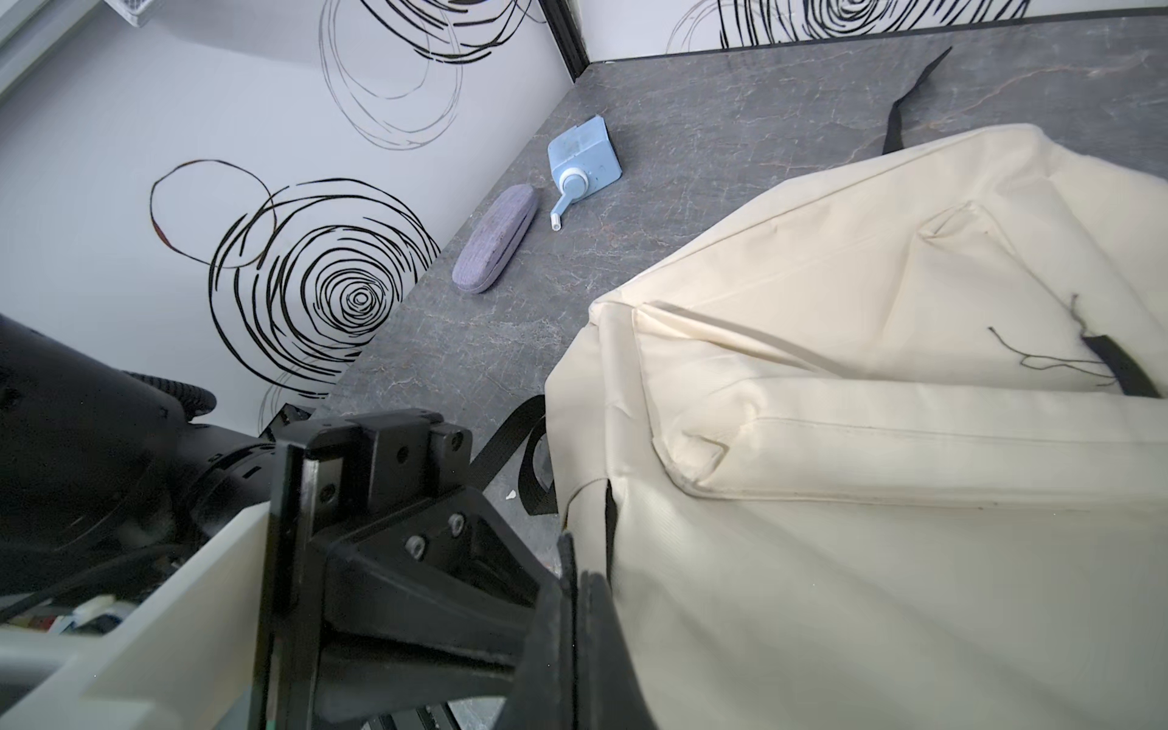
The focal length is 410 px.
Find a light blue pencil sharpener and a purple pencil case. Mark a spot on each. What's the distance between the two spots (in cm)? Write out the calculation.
Light blue pencil sharpener: pixel (581, 158), depth ≈ 48.5 cm
Purple pencil case: pixel (500, 229), depth ≈ 51.4 cm
Gap across the image ≈ 12.3 cm
Depth gap = 51.4 − 48.5 = 2.9 cm
Distance = √(gap across the image² + depth gap²) = √(12.3² + 2.9²) = 12.6 cm
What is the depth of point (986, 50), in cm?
35.8
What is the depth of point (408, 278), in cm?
67.8
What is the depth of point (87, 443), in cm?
12.6
